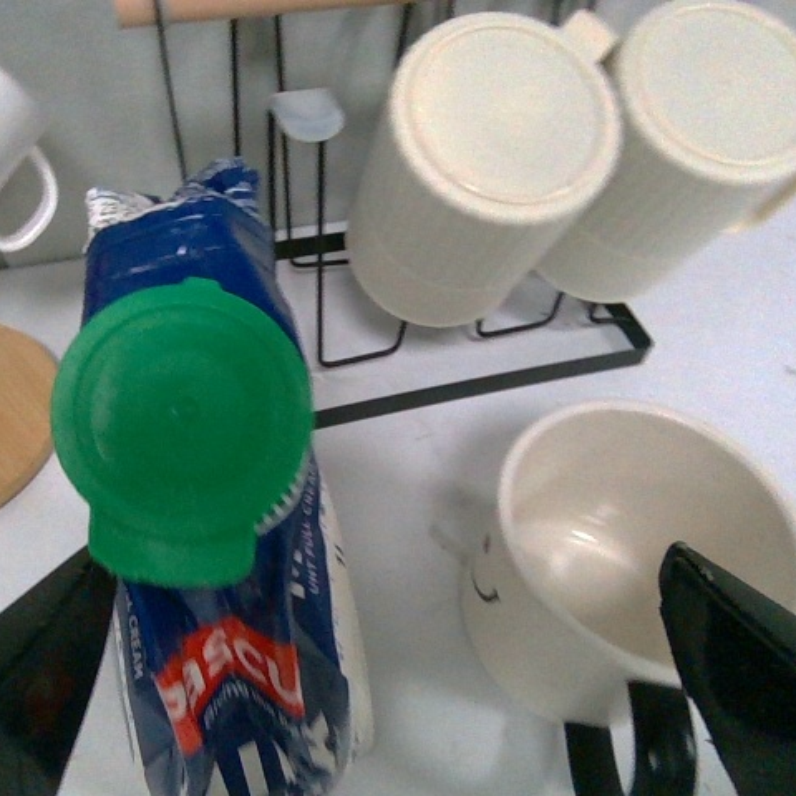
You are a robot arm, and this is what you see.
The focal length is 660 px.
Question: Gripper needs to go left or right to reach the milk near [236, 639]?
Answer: I'd say left.

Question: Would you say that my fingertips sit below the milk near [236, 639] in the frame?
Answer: No.

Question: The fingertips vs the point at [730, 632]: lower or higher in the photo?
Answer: In the photo, the fingertips appear higher than the point at [730, 632].

